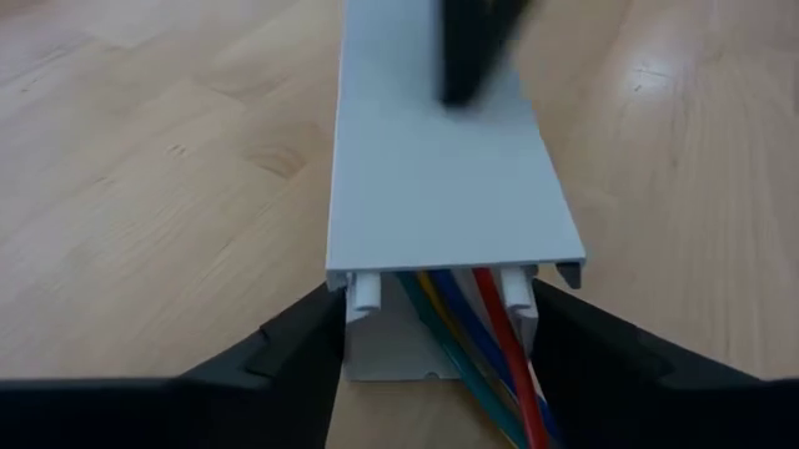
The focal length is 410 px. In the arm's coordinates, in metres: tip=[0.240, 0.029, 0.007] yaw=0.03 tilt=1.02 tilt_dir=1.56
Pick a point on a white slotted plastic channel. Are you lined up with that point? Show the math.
White slotted plastic channel: at (385, 349)
Spot straight below the gripper: (440, 298)
Offset right in the image ~ -0.015 m
Offset up in the image ~ -0.010 m
Image right, in the arm's axes = (cos(yaw), sin(yaw)) = (cos(0.03), sin(0.03)) = (1.000, 0.030)
Image up, in the arm's axes = (-sin(yaw), cos(yaw)) = (-0.030, 1.000)
Move = offset right * image right + offset up * image up = -0.015 * (1.000, 0.030) + (-0.010) * (-0.030, 1.000) = (-0.015, -0.010) m
New position = tip + move = (0.240, 0.029) + (-0.015, -0.010) = (0.225, 0.019) m
Distance to move = sqrt((-0.015)**2 + (-0.010)**2) = 0.018 m
Lined up (within 0.02 m)? 0.018 < 0.02, so yes
